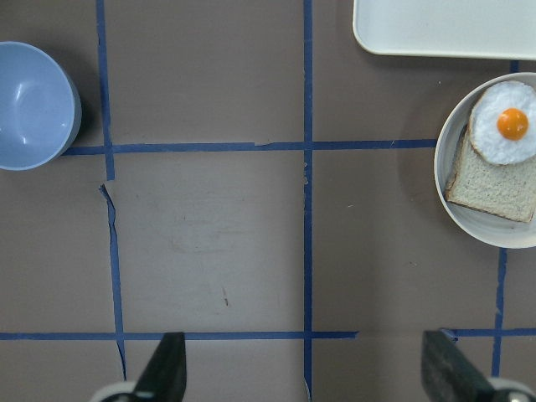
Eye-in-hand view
(1) Going sideways, which direction moves the gripper away from the fried egg at (503, 116): right or left?
Solution: left
(2) Quick check: is the bread at (501, 190) within 20cm of the fingertips on the gripper, as the crow flies?
Solution: No.
(3) quick one: in the image, would the fried egg at (503, 116) go down or up to get to the bread at (501, 190)?
Solution: down
